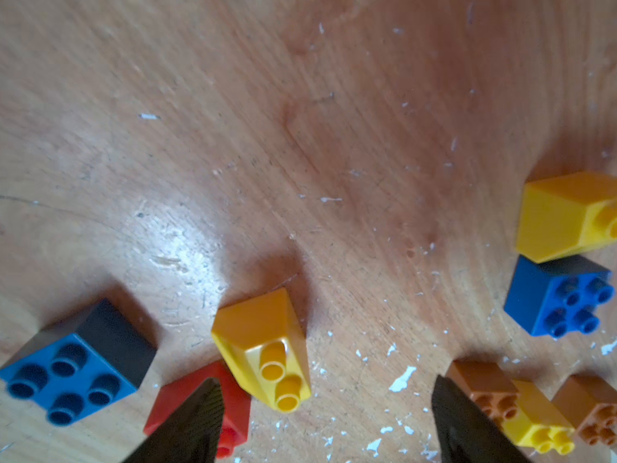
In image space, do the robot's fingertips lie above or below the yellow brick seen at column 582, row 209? below
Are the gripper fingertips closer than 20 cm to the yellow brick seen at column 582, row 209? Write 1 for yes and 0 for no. 1
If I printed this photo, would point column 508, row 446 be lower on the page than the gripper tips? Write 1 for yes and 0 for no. 1
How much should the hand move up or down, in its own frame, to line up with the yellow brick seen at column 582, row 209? 5.1 cm up
